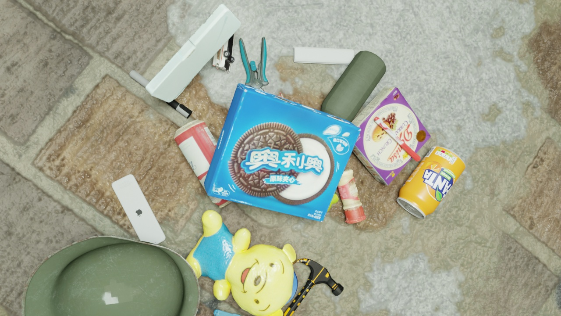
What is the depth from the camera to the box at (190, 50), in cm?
72.9
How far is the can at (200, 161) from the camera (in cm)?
77.9
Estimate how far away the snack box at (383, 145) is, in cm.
82.3
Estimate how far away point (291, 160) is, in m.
0.701
